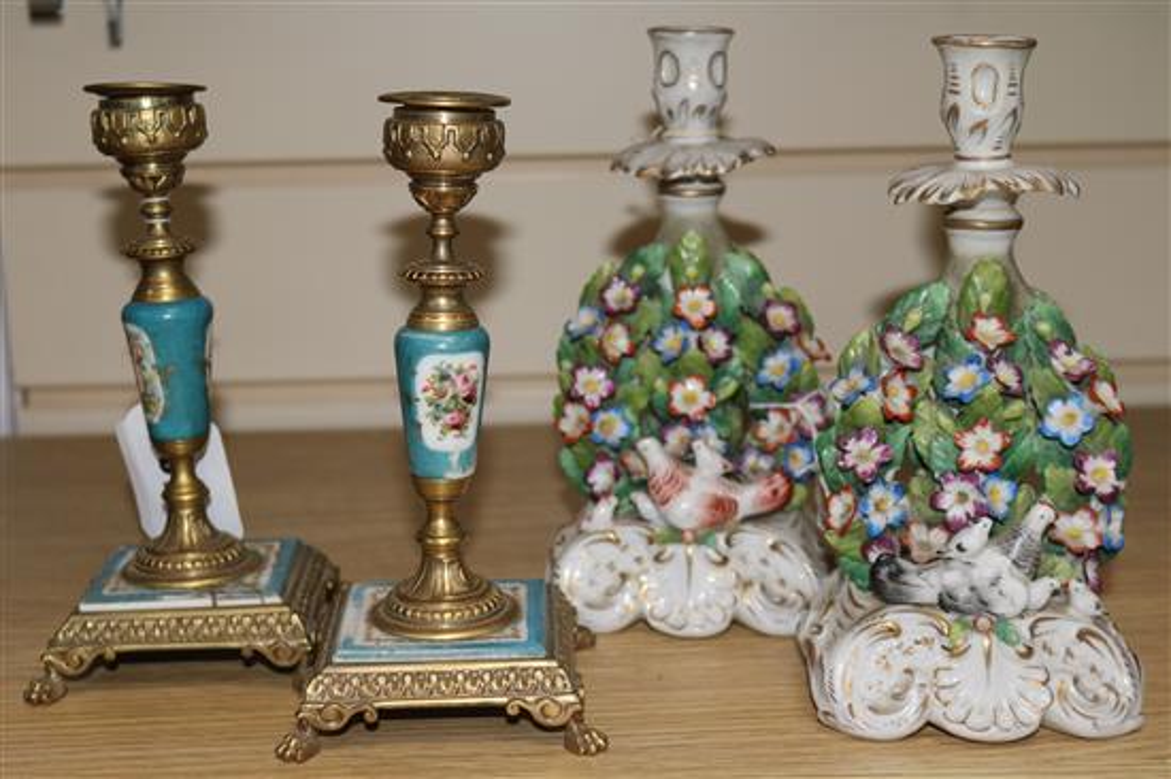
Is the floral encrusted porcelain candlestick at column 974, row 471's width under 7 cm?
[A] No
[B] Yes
A

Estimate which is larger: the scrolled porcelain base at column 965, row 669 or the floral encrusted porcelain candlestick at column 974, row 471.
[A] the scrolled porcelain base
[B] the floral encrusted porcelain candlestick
B

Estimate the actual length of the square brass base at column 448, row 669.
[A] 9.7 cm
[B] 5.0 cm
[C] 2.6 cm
A

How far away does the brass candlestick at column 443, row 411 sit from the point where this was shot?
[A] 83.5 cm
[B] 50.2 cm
A

